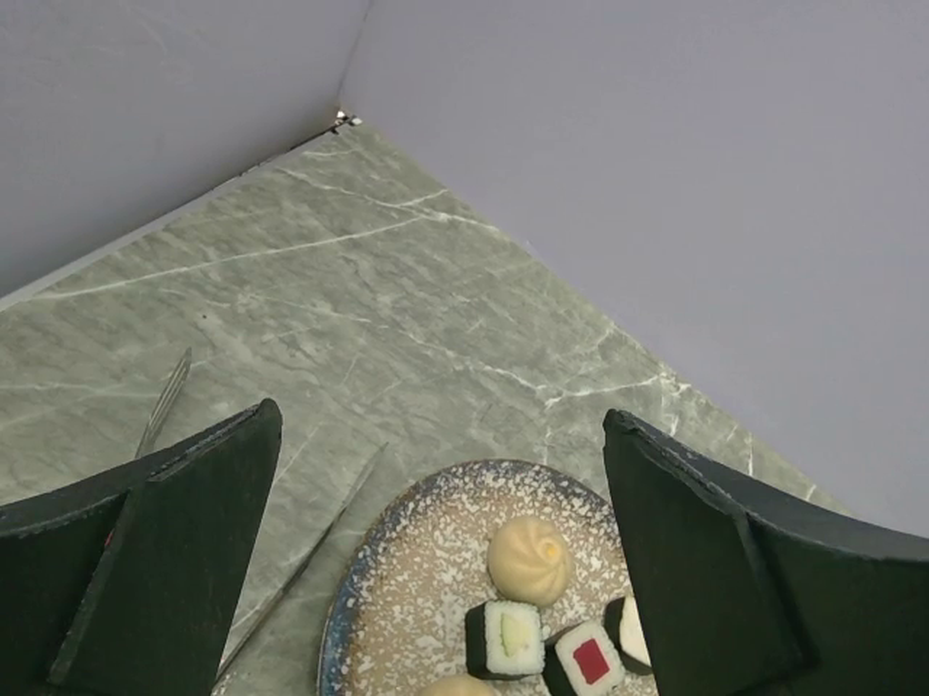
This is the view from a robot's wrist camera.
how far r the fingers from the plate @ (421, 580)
9.5 in
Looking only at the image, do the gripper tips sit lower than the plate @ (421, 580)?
no
